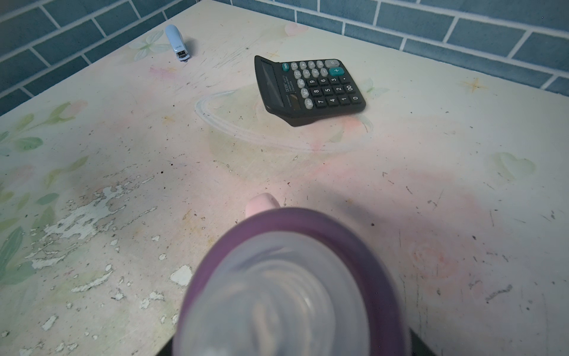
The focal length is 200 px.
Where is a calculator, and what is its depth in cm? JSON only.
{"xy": [309, 90], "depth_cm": 28.8}
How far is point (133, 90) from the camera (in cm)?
35.8
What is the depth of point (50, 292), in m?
0.200
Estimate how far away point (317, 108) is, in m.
0.272
